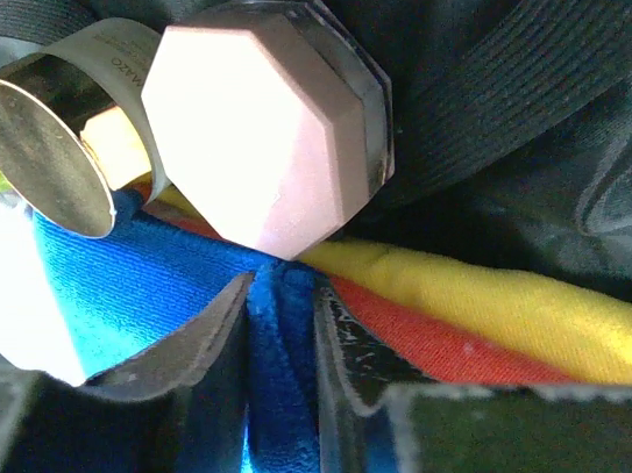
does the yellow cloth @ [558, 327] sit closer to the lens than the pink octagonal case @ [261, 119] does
no
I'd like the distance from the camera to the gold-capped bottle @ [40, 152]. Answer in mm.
approx. 139 millimetres
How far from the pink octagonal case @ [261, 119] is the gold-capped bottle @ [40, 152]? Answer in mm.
approx. 71 millimetres
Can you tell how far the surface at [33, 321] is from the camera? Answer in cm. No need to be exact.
approx. 21 centimetres
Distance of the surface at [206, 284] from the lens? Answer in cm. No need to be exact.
approx. 15 centimetres
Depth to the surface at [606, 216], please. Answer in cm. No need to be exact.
approx. 12 centimetres
